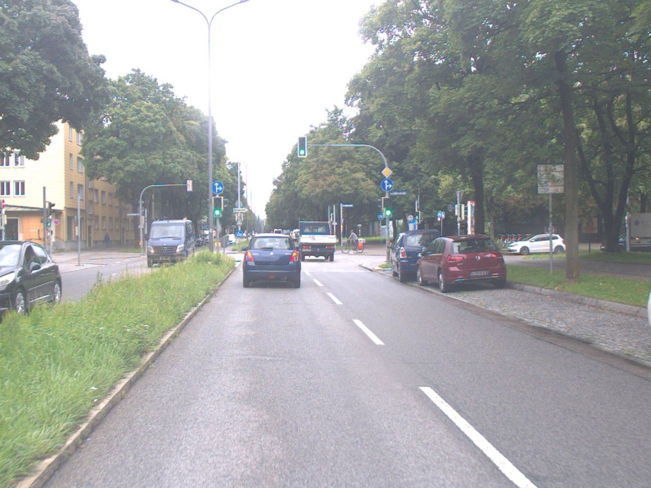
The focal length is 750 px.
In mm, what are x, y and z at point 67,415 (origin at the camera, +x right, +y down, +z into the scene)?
(-1892, 1197, 5426)

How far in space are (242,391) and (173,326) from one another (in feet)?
13.4

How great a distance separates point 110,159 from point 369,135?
82.9ft

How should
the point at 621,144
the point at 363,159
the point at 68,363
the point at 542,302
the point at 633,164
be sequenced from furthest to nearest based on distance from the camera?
the point at 363,159 → the point at 633,164 → the point at 621,144 → the point at 542,302 → the point at 68,363

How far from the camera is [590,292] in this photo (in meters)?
16.9

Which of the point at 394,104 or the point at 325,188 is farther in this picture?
the point at 325,188

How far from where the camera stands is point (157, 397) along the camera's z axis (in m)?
6.90

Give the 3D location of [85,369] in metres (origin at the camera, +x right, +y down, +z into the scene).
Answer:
(-2.16, 1.07, 6.65)

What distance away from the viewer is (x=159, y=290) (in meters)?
12.7

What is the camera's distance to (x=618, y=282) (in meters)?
18.6

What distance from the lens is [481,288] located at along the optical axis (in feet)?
67.1

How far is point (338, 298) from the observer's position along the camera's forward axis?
1799 centimetres

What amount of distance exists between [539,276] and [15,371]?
17.1 meters

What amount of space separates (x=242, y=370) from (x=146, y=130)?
61.6m

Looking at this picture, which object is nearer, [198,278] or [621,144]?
[198,278]

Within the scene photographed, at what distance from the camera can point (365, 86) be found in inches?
1035

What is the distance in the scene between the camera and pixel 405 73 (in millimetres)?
27391

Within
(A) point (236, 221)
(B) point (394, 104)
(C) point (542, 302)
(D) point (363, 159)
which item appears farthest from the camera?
(D) point (363, 159)

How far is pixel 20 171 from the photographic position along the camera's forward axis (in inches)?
2760

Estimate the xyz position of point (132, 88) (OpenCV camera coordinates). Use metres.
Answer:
(-18.68, -14.39, 71.54)

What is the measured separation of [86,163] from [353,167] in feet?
81.0

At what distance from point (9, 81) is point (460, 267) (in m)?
17.1
